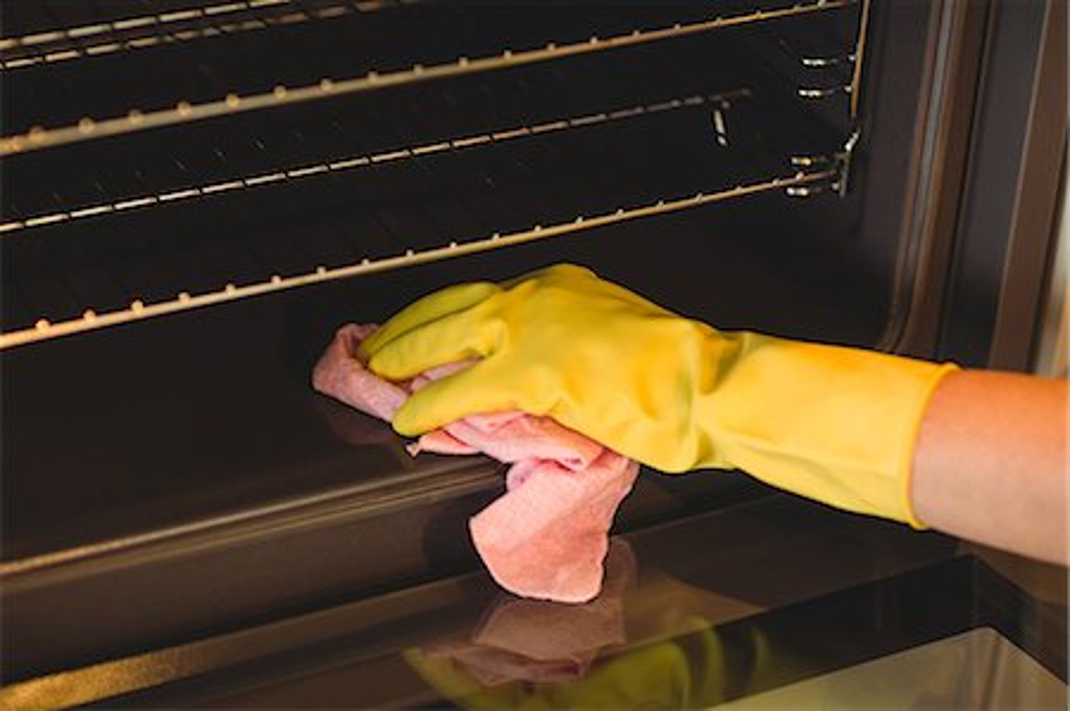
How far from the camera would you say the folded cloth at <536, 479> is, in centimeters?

Around 142.5 centimeters.

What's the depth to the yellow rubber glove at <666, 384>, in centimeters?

That's 141.6 centimeters.

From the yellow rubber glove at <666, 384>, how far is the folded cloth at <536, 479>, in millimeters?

81 millimeters or so.

